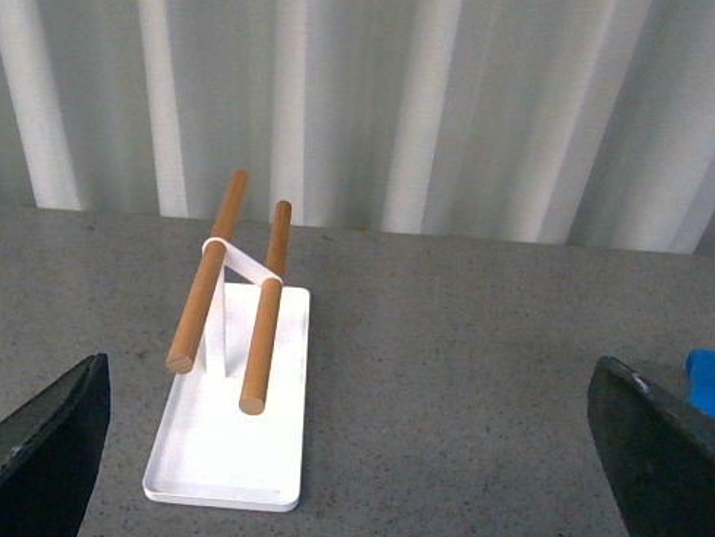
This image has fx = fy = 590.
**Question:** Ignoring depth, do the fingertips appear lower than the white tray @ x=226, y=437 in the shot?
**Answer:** No.

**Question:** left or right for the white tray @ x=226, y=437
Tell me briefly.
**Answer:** Going by the photo, left.

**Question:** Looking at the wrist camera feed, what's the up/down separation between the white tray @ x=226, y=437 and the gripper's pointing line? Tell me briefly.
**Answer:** 10.3 inches down in the tool frame.

